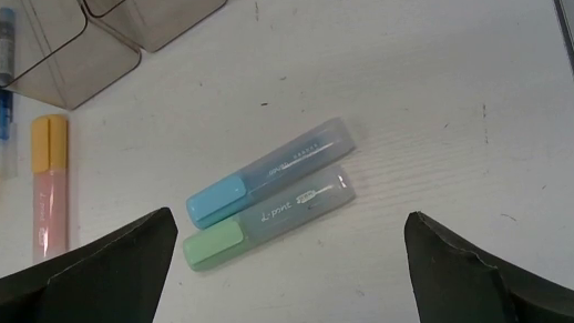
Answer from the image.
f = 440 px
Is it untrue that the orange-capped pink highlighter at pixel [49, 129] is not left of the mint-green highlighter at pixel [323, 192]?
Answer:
yes
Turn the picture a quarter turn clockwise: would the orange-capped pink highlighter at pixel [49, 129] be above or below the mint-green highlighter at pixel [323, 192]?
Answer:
above
